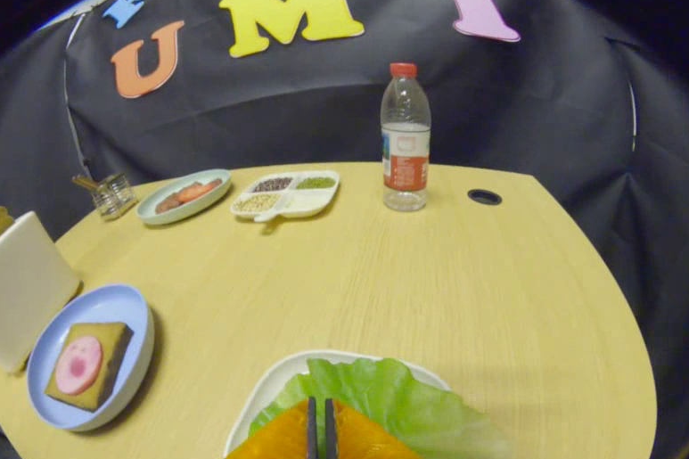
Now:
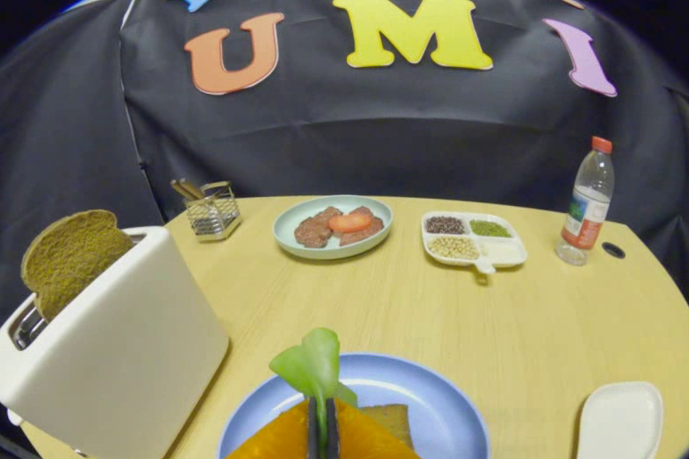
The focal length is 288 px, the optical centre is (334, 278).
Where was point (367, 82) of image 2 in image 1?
[247, 68]
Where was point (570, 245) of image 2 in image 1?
[394, 189]
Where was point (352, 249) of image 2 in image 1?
[176, 214]
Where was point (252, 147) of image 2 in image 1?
[162, 138]
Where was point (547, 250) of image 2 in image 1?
[374, 198]
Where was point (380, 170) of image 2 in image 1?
[261, 145]
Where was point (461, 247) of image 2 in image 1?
[267, 201]
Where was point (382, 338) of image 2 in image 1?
[156, 279]
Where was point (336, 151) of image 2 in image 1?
[224, 132]
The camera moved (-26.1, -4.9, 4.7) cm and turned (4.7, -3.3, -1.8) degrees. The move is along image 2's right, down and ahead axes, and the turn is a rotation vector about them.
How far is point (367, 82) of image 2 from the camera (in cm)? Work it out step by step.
In image 1: (247, 68)
Lens distortion: too large to triangulate
Estimated depth ≈ 52.9 cm
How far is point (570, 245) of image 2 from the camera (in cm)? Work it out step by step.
In image 1: (394, 189)
Lens distortion: too large to triangulate
Estimated depth ≈ 32.9 cm
